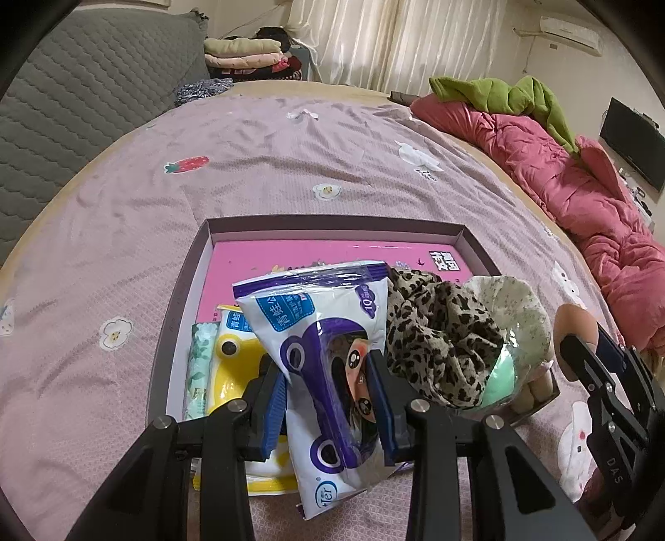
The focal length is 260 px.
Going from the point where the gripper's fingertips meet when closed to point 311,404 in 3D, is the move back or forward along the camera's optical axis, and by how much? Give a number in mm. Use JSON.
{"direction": "back", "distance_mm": 35}

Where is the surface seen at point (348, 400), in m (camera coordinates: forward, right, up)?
(0.099, 0.008, -0.046)

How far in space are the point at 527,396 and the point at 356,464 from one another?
162 mm

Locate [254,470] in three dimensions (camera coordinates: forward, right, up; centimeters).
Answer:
(9.8, -3.7, -8.7)

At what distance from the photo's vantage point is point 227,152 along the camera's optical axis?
368 mm

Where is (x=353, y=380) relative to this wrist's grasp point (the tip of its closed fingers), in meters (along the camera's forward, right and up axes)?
(-0.027, 0.010, -0.003)

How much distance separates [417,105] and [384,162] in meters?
0.690

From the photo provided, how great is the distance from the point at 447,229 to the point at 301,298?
0.829ft

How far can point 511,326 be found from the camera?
14.7 centimetres

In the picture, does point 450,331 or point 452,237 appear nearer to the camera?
point 450,331

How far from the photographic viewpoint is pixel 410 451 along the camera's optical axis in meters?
0.063

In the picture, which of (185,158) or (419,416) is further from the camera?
(185,158)

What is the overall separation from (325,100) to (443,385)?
0.916 metres

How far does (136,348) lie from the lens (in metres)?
0.164

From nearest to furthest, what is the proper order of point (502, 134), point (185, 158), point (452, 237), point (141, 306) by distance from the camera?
point (141, 306) < point (452, 237) < point (185, 158) < point (502, 134)

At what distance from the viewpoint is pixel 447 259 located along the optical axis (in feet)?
0.913

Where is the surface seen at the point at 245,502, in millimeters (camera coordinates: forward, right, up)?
(44, -21, -52)

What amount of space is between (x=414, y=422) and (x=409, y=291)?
0.079 m

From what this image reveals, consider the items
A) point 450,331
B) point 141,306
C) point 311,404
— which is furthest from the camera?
point 141,306

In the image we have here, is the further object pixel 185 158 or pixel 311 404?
pixel 185 158

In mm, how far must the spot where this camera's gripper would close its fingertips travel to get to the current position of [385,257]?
164

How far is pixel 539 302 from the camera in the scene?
5.29 inches

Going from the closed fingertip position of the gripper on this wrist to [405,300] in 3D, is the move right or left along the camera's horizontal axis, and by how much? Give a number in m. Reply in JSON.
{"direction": "right", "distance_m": 0.041}

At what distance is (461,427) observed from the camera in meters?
0.067

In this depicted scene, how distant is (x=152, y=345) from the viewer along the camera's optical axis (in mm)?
170

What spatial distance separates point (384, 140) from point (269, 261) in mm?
413

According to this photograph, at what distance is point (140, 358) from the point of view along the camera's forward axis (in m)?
0.160
